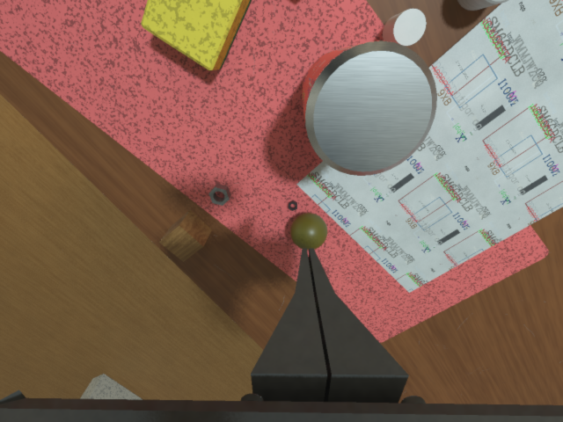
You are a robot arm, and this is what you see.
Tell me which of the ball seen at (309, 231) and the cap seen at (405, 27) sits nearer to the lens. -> the cap
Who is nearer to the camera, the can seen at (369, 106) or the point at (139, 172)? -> the can seen at (369, 106)
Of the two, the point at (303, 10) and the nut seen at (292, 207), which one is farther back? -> the nut seen at (292, 207)
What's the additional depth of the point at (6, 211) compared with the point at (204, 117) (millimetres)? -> 1082 mm
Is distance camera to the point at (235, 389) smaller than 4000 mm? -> yes
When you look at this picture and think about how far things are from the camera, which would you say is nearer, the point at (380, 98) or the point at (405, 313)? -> the point at (380, 98)
